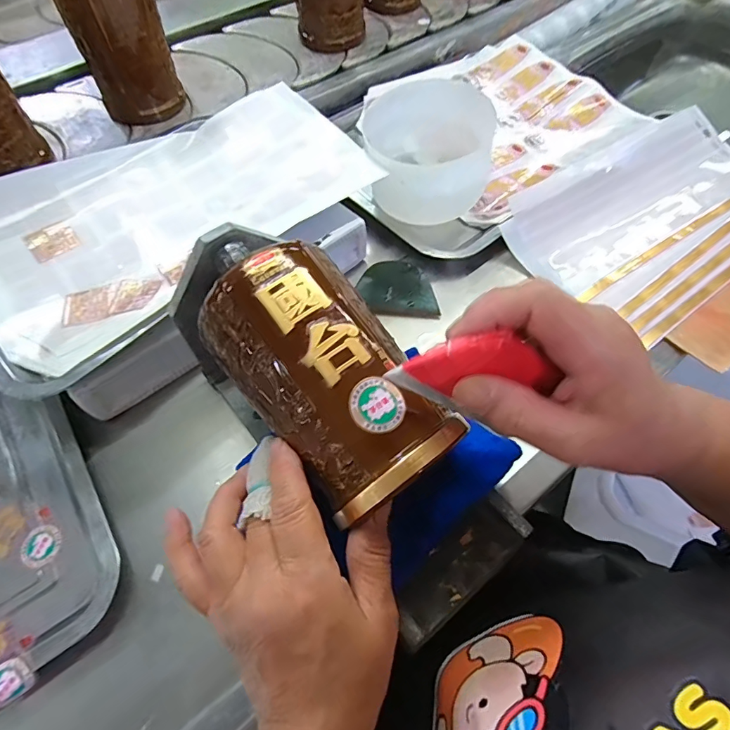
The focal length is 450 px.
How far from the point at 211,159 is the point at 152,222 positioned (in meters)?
0.092

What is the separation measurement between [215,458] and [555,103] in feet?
1.904

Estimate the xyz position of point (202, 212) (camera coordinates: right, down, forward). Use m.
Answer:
(-0.146, -0.137, 0.404)

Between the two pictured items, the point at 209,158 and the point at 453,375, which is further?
the point at 209,158

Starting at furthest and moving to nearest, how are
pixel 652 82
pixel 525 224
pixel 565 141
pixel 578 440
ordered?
pixel 652 82 > pixel 565 141 > pixel 525 224 > pixel 578 440

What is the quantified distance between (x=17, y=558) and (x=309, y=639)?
0.242 meters

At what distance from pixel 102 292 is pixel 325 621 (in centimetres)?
30.7

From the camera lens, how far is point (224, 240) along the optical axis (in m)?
0.286

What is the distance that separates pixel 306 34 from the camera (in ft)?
1.964

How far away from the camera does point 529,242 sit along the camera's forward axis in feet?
1.423

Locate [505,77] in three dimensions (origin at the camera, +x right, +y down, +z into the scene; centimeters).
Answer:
(18.6, -38.1, 59.5)

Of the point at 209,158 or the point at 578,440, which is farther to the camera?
the point at 209,158

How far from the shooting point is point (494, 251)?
1.466ft

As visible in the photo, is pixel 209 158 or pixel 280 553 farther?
pixel 209 158

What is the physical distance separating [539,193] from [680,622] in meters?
0.381

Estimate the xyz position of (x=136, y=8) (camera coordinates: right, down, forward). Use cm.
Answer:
(-22.4, -34.8, 44.0)

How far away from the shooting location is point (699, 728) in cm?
16.0

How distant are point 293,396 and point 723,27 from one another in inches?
41.37

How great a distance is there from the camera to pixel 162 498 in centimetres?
34.9

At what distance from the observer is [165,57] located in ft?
1.601

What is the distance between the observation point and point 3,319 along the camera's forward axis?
1.113ft

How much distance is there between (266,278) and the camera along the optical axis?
237mm

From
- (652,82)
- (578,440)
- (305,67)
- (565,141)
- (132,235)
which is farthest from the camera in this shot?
(652,82)
